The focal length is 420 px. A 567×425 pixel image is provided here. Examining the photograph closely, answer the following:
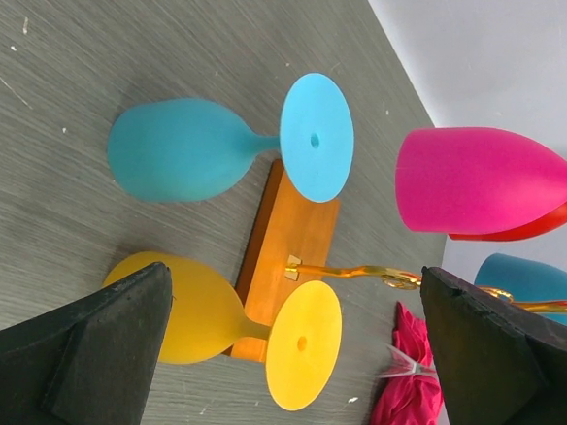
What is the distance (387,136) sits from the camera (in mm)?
684

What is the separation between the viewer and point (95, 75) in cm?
31.1

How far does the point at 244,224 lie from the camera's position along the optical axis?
434 millimetres

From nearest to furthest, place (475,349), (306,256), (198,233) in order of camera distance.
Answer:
(475,349), (198,233), (306,256)

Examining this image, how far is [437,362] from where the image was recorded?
0.128 m

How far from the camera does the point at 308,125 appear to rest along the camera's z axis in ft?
0.800

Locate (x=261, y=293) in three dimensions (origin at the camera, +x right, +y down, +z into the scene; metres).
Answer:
(-0.022, 0.083, 0.428)

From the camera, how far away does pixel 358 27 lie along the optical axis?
0.603 metres

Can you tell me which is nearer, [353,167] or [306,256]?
[306,256]

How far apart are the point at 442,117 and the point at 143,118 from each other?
712 mm

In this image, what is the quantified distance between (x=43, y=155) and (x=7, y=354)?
9.85 inches

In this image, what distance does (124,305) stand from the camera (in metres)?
0.111

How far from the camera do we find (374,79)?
2.107 feet

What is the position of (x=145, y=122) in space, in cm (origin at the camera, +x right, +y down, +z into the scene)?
(-9.7, -6.3, 30.2)

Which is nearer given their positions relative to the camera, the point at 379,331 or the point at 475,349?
the point at 475,349

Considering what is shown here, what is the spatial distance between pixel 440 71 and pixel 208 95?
1.704 feet

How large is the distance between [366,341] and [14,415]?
0.632 metres

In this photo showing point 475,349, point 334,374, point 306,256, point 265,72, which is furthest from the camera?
point 334,374

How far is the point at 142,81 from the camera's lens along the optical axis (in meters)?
0.340

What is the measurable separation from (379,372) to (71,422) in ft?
2.228

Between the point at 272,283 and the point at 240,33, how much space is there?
0.255 m

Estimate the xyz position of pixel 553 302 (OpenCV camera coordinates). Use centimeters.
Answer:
(20.6, 6.8, 30.6)

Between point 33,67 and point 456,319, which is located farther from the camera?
point 33,67
